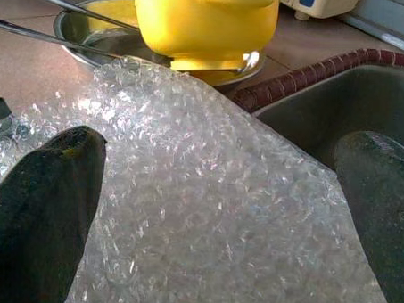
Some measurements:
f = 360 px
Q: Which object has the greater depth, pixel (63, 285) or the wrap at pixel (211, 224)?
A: The wrap at pixel (211, 224).
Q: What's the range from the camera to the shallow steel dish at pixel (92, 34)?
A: About 29.6 cm.
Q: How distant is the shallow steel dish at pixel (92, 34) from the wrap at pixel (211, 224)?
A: About 22.5 cm.
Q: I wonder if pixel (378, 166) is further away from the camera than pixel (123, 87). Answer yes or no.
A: No.
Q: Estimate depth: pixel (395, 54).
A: About 42.4 cm.
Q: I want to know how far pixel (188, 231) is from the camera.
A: About 13.5 cm.
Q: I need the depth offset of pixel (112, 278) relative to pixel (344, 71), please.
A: About -27.5 cm.
